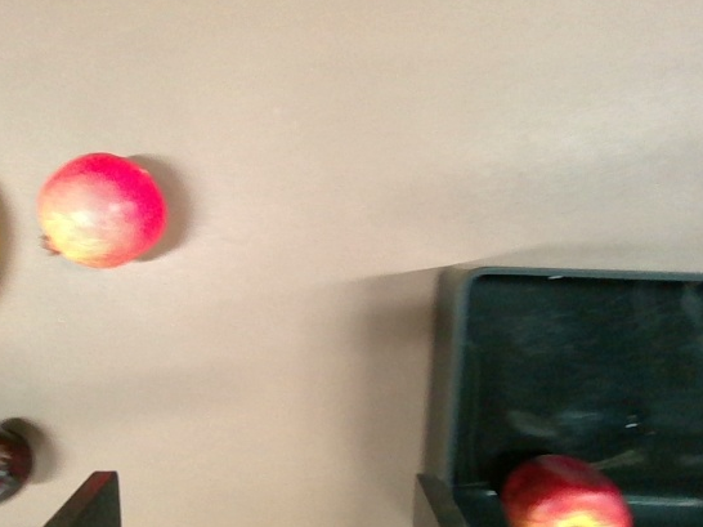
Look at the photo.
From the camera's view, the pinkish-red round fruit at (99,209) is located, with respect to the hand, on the left.
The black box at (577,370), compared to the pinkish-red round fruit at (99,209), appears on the right side in the image.
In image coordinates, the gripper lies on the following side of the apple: left.
